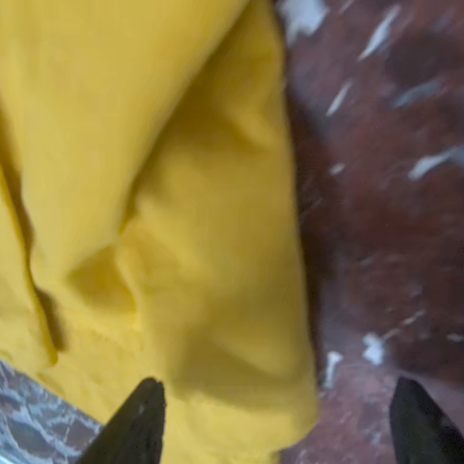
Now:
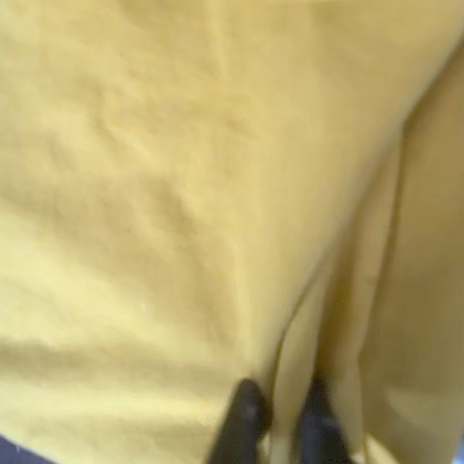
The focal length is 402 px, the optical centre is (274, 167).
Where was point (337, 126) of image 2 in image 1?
out of view
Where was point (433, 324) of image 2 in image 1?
out of view
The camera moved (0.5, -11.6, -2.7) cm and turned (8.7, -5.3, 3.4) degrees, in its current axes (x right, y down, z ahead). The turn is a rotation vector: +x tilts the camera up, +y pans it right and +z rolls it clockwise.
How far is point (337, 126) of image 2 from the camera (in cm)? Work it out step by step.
Match in image 1: out of view, so can't triangulate
Estimated depth ~ 7.6 cm
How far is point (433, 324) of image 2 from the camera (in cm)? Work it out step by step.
Match in image 1: out of view, so can't triangulate
Estimated depth ~ 8.2 cm
